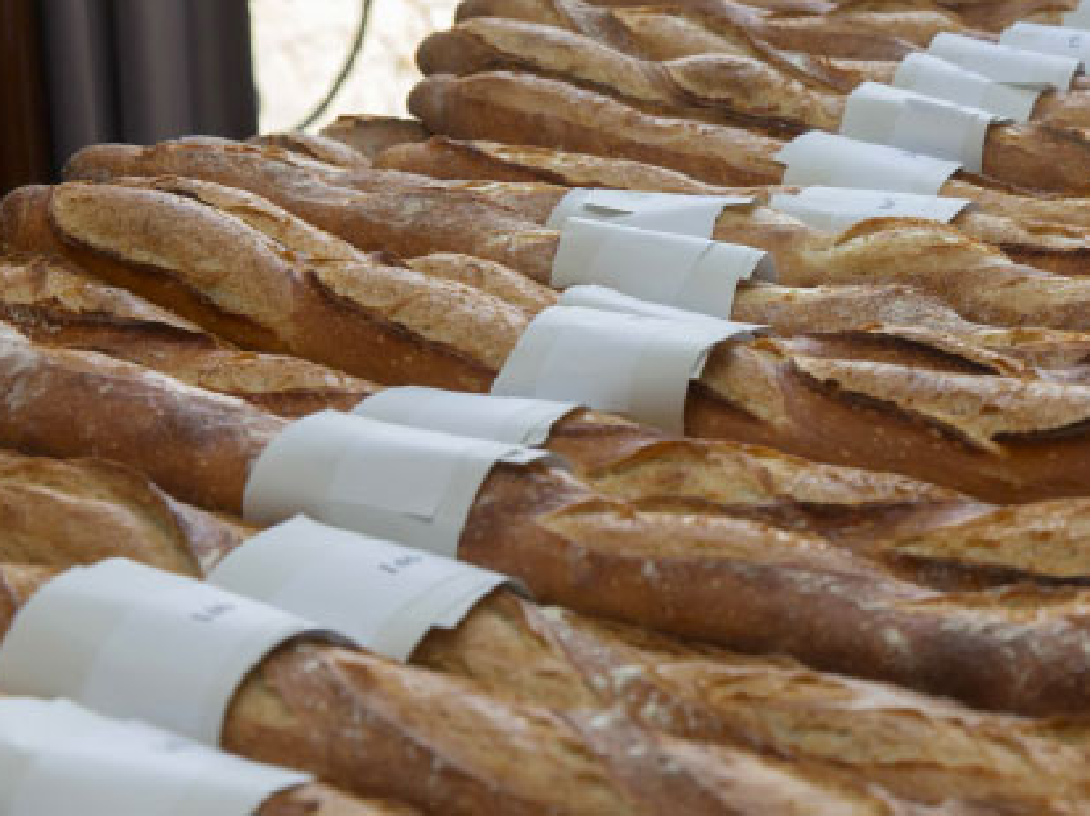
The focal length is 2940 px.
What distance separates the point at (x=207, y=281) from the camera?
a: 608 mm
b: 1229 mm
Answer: b
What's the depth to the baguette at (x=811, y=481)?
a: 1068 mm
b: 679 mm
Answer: a
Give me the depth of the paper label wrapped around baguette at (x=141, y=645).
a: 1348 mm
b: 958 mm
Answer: b
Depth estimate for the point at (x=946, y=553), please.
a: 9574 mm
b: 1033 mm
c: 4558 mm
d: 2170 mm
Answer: b
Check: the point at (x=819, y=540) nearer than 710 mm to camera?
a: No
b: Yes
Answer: a
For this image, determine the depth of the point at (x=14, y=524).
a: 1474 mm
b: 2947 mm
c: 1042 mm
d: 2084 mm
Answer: c
